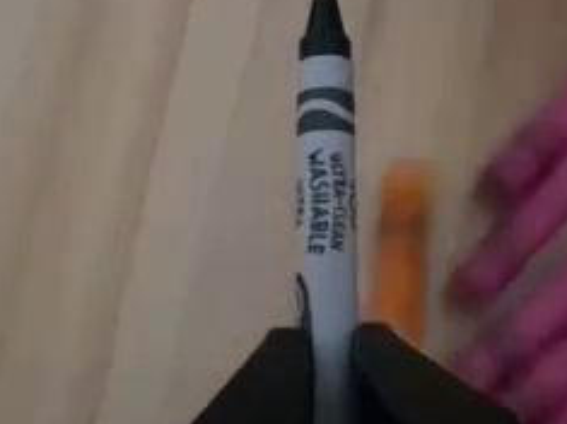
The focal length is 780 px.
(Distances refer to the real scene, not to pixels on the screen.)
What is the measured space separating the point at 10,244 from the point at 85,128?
0.087 feet

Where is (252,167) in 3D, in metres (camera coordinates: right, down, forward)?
(-0.006, -0.008, 0.149)

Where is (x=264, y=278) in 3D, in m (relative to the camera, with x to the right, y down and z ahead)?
(-0.004, 0.012, 0.142)

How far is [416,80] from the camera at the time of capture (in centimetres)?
15.3

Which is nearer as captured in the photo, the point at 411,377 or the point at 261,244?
the point at 411,377

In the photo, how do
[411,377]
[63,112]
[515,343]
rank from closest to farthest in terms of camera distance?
[411,377] → [515,343] → [63,112]

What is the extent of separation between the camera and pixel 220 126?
15.2 centimetres

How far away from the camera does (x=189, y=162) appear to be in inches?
5.88

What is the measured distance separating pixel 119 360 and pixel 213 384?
17mm

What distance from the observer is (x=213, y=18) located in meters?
0.159

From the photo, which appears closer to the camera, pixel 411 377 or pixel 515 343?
pixel 411 377

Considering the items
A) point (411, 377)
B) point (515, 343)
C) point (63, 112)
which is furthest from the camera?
point (63, 112)

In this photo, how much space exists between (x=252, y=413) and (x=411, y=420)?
0.051 ft

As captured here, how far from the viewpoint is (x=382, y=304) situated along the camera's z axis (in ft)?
0.446

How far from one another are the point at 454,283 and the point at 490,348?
0.013 metres

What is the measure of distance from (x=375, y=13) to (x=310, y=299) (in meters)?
0.077

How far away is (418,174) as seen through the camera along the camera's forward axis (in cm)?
14.2

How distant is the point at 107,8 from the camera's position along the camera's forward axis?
0.527 feet

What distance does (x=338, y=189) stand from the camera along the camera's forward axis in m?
0.107

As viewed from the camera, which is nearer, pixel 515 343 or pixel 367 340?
pixel 367 340

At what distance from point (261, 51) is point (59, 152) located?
4.4 centimetres

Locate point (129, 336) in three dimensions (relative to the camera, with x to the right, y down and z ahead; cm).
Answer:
(-2.8, 2.2, 13.9)

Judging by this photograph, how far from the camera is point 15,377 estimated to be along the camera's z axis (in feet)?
0.452
